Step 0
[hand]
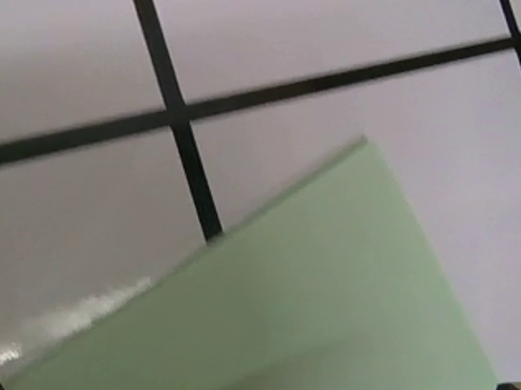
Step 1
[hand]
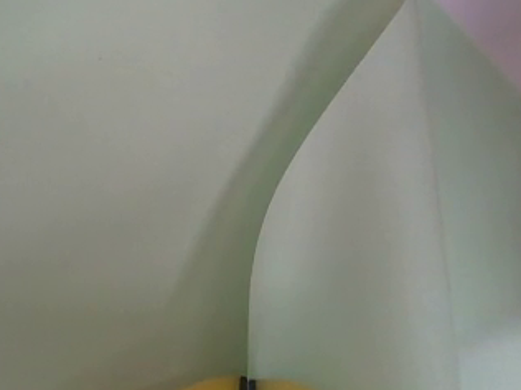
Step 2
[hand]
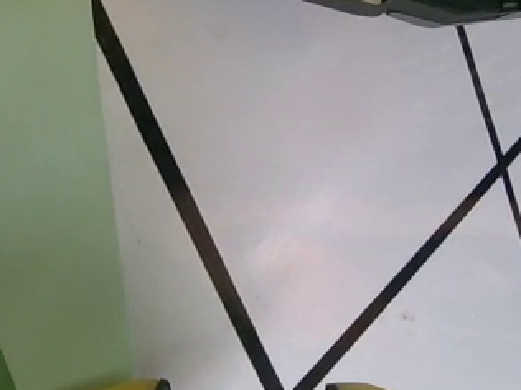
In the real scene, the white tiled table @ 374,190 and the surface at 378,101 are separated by 0.020 metres, point to point.
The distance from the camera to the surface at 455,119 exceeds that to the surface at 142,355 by 0.064 metres.
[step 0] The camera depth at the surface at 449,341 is 0.143 metres.
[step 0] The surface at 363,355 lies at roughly 0.131 metres from the camera.
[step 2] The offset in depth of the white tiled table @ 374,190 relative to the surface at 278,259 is 0.020 metres.
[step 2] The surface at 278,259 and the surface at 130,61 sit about 0.047 metres from each other.
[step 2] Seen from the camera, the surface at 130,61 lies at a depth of 0.105 metres.
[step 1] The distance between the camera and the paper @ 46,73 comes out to 0.094 metres.
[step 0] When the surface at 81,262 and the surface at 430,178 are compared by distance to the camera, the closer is the surface at 81,262.
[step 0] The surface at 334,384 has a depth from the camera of 0.127 metres.
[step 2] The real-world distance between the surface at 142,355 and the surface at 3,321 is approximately 0.024 metres.
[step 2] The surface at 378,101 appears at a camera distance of 0.148 metres.
